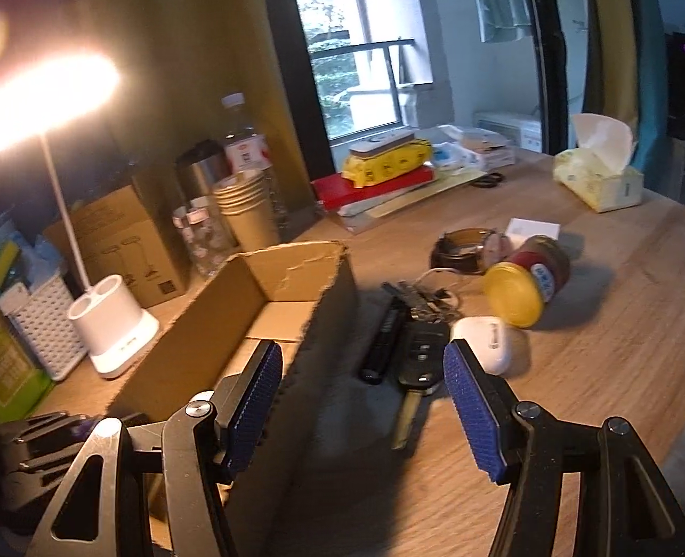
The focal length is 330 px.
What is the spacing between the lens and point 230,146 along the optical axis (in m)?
0.425

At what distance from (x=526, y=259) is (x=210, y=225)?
35.9cm

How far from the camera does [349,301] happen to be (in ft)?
0.929

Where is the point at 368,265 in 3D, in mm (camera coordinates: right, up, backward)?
(30, 15, -377)

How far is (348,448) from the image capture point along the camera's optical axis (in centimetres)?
20.2

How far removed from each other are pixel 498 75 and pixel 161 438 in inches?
106.07

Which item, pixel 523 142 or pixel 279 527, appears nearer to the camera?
pixel 279 527

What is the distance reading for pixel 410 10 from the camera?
171.0 cm

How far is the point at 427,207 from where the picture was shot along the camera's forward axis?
457 millimetres

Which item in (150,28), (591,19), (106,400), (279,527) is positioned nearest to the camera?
(279,527)

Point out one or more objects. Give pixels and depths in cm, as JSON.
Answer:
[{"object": "yellow lid", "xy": [528, 283], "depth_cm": 21.2}, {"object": "white earbud case", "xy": [490, 344], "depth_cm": 21.7}, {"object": "table", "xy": [634, 336], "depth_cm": 18.7}, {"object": "car key", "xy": [419, 363], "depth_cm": 23.0}, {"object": "white desk lamp", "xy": [117, 331], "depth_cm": 33.7}, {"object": "tissue pack", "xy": [599, 176], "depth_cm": 31.3}]

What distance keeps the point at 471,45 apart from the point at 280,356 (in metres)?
2.584

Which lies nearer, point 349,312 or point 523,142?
point 349,312

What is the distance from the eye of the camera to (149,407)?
21.1 cm

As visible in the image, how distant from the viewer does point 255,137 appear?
0.427 metres

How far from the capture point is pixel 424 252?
369 mm

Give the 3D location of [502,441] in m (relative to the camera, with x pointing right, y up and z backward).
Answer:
(0.038, -0.041, -0.067)

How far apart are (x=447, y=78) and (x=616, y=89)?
161.3cm
